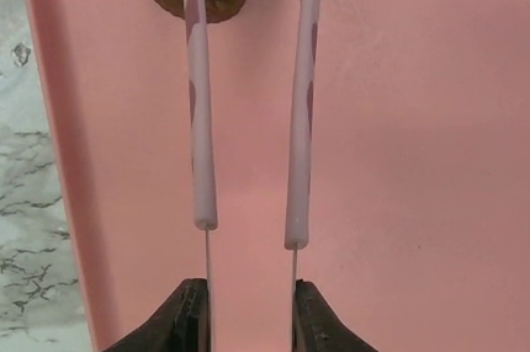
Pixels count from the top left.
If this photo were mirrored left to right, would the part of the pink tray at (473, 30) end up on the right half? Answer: no
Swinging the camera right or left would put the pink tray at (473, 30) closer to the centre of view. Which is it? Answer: right
